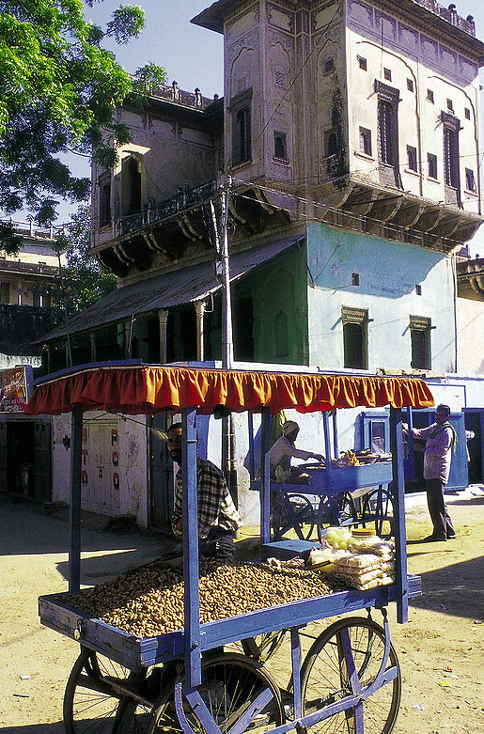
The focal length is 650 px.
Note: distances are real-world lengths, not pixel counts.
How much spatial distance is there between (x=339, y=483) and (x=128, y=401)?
7.25 m

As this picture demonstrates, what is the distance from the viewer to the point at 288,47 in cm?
1912

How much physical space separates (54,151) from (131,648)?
16.0m

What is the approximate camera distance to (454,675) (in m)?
5.73

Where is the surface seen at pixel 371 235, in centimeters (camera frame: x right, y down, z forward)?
(383, -390, 1954)

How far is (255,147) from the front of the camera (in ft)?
60.5

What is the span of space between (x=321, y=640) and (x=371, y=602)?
1.47 ft

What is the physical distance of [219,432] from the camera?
41.5 feet

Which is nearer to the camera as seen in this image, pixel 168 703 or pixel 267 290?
pixel 168 703

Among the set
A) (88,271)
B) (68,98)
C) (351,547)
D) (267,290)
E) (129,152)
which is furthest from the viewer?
(88,271)

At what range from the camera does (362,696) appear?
4.22 meters

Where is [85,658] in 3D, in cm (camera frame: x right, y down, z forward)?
(-101, 188, 411)

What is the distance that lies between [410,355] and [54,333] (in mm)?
12090

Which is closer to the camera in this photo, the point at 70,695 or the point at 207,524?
the point at 70,695

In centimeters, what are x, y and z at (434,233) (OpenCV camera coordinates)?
(623, -433, 2148)

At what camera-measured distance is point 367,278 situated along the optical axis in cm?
1933

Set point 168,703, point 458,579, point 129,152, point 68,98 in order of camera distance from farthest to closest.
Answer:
1. point 129,152
2. point 68,98
3. point 458,579
4. point 168,703

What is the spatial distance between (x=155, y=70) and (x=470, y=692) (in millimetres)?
18260

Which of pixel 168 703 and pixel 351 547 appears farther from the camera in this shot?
pixel 351 547

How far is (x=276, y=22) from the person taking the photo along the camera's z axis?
18.8 metres

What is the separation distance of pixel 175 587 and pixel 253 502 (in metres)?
9.14

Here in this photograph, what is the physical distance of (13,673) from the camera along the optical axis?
580cm

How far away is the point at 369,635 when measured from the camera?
15.0ft
